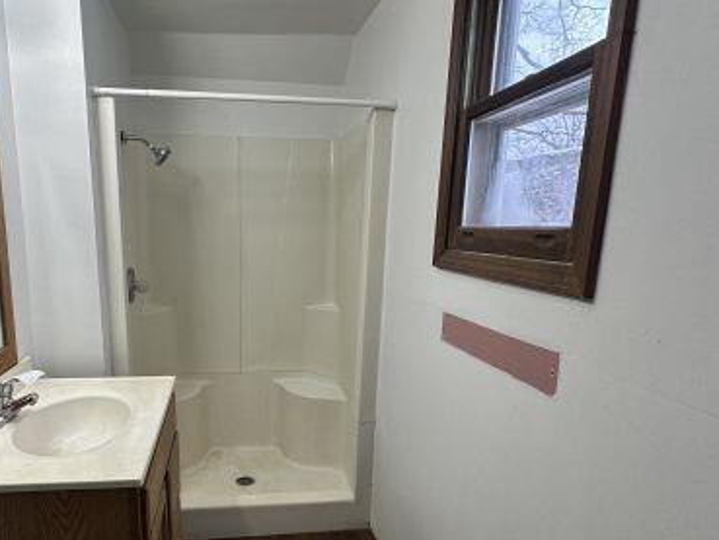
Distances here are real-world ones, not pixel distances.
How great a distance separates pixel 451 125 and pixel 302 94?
1497 mm

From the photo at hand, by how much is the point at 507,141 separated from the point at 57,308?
162cm

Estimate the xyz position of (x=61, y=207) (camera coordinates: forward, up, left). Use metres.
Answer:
(1.48, 0.23, 1.10)

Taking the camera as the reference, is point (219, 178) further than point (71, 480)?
Yes

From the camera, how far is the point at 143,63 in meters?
2.36

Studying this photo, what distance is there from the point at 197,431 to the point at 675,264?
2.29 m

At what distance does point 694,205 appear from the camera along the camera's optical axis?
78 cm

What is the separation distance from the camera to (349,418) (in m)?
2.20

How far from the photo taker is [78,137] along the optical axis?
58.5 inches

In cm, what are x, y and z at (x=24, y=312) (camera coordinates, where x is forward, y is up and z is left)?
(141, -16, 124)

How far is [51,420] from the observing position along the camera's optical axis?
4.05 feet

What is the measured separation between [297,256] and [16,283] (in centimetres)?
157

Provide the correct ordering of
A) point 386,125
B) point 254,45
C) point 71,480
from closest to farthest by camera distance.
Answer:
point 71,480 → point 386,125 → point 254,45

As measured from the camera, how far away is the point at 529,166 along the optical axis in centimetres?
130

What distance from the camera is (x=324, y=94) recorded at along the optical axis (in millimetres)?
2774

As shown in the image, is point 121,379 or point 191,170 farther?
point 191,170

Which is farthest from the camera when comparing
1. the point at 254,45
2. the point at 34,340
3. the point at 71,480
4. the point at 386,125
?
the point at 254,45

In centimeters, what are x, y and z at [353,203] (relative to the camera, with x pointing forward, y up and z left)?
(235, 31, 8)

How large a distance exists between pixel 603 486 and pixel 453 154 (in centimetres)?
98

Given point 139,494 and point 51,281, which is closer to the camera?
point 139,494

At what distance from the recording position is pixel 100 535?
873mm

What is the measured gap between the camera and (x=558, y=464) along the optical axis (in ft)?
3.22

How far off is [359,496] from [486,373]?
1.20 meters
